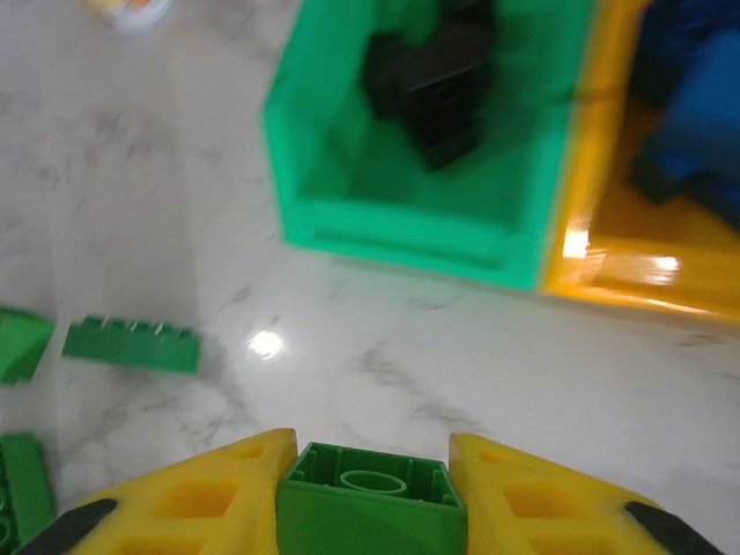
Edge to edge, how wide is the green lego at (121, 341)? 2.4 centimeters
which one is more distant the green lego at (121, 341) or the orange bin the green lego
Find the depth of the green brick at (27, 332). 27.0 centimeters
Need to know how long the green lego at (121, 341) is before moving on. 7.0 centimeters
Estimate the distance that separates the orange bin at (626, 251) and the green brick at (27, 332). 32.0 centimeters
